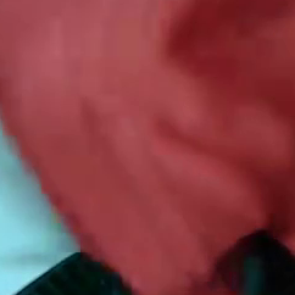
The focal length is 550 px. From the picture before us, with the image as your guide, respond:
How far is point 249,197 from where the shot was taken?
0.419ft

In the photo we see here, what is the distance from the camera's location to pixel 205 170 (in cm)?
12.4

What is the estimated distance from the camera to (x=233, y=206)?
0.127 m

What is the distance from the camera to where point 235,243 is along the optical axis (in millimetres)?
129
